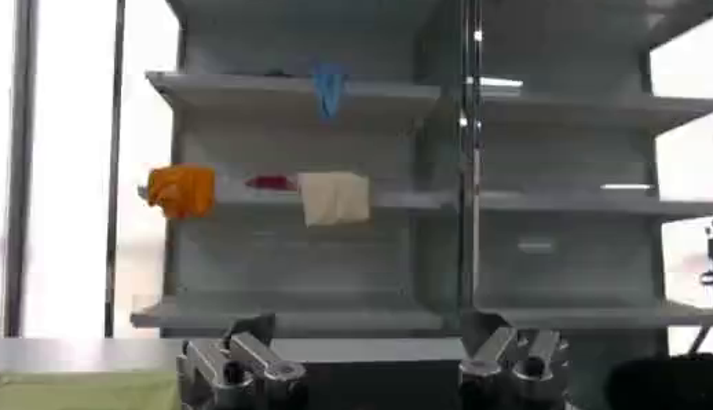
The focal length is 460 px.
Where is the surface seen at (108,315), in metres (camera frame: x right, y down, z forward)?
(-0.648, 0.289, 1.172)

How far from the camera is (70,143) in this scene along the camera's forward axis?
6.177ft

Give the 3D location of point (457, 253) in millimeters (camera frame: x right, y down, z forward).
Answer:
(279, 136, 1257)

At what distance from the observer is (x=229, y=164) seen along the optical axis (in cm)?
171.9

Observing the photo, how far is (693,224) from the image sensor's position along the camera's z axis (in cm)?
181.7

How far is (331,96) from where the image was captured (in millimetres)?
1374

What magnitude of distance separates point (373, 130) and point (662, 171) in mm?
1186

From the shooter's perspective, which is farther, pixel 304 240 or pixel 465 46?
pixel 304 240

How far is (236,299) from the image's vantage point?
4.938ft

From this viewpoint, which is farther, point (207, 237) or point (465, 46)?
point (207, 237)

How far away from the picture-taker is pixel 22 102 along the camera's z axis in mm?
1878

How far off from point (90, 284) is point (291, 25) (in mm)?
1308

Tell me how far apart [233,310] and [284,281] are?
34.5 cm

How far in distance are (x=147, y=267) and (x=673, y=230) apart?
6.972ft

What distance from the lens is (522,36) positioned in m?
1.706

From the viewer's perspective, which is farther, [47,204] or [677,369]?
[47,204]

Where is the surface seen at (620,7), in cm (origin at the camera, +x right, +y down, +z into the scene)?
(90.8, -67.8, 158.6)

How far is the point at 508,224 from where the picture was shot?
1.711m

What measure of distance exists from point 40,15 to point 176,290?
51.67 inches

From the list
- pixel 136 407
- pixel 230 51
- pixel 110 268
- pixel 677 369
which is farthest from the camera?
pixel 230 51

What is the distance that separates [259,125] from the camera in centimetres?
173.2

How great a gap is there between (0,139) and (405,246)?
1721 mm

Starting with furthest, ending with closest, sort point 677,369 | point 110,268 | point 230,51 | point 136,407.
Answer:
point 230,51, point 677,369, point 110,268, point 136,407
